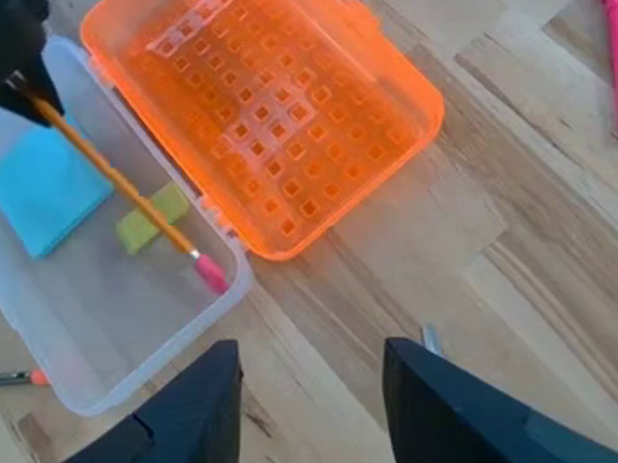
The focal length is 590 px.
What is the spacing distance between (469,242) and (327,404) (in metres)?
0.121

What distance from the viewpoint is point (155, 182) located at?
0.371m

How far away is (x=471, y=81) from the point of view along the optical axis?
0.360 meters

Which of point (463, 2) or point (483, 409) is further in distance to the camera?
point (463, 2)

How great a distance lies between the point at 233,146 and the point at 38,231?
0.140m

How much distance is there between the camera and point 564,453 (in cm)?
6.6

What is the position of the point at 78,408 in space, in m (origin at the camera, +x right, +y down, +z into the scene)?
(-0.138, 0.105, 0.334)

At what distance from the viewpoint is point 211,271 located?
0.349m

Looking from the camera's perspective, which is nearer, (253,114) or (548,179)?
(548,179)

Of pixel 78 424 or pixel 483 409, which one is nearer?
pixel 483 409

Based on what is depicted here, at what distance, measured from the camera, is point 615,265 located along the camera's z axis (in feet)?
1.053

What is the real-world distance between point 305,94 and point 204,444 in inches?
12.82

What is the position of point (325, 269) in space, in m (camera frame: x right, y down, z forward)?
(0.009, 0.022, 0.344)

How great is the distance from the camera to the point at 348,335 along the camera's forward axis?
33.1 centimetres

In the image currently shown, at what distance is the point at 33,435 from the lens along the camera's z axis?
13.48 inches

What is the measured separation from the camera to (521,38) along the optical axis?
1.188 feet

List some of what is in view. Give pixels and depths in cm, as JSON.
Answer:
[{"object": "orange lid", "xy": [263, 90], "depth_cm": 37.7}, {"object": "small yellow-green eraser", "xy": [145, 227], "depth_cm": 36.4}, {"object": "pink pen", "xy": [615, 31], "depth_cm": 34.7}]
